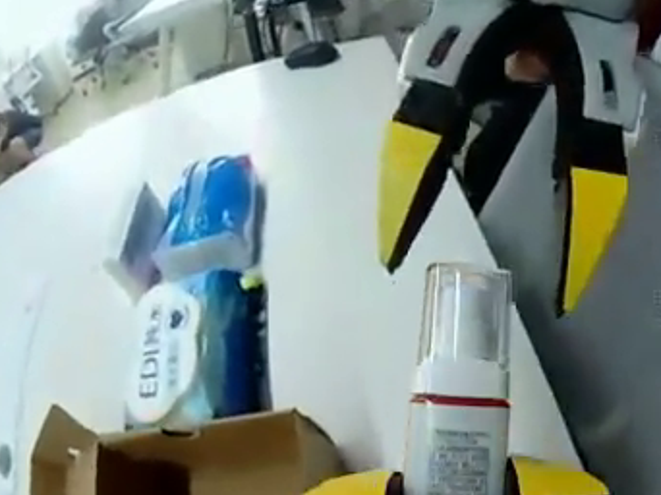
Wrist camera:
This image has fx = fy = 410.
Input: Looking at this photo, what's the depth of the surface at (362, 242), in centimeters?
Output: 39.7 cm
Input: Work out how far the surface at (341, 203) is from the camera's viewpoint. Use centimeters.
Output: 43.8 cm
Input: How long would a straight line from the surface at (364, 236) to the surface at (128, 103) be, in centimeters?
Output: 347.7 cm
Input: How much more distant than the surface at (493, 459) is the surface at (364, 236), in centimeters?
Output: 31.3 cm
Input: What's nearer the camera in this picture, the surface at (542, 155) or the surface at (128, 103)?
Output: The surface at (542, 155)
